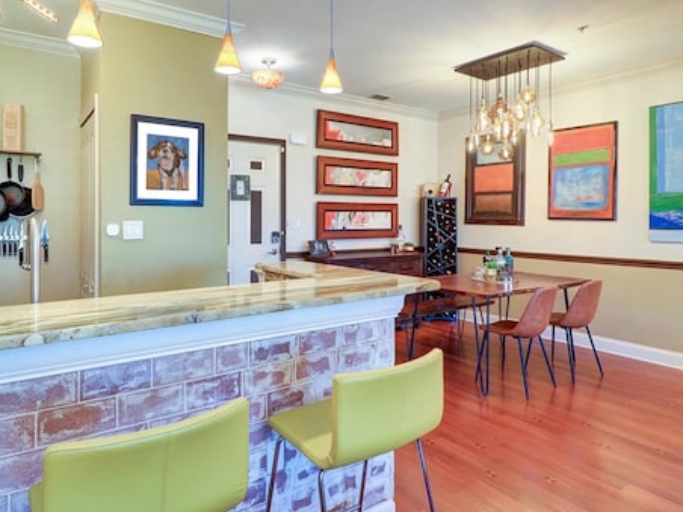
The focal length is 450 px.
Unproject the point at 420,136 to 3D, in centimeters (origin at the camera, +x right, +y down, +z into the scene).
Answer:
(103, -158, 590)

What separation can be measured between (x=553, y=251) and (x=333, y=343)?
159 inches

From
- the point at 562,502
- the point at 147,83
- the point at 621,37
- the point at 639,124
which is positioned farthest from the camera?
the point at 639,124

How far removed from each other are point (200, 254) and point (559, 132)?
12.9 feet

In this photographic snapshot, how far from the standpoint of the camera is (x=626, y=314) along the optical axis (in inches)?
177

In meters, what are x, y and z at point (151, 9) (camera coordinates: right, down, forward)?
(-1.28, -1.66, 2.86)

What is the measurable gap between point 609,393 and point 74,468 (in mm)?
3762

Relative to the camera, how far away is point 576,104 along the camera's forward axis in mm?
4730

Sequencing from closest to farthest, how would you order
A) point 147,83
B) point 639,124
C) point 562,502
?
1. point 562,502
2. point 147,83
3. point 639,124

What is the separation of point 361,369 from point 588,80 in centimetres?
424

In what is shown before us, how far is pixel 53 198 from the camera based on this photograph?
353 centimetres

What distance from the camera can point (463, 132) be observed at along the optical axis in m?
5.71

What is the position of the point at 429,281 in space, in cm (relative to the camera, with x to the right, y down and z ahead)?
(37, 10, 194)

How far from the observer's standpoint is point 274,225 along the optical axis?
4.68 metres

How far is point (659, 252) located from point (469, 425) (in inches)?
105

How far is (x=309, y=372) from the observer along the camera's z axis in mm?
1702

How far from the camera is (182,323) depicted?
1259 millimetres

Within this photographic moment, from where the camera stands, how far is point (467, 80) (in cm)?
461

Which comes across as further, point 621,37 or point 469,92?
point 469,92

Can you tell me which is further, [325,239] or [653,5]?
[325,239]

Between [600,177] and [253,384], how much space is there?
4329 millimetres

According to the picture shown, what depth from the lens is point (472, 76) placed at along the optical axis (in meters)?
4.34

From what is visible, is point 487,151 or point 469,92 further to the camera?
point 469,92
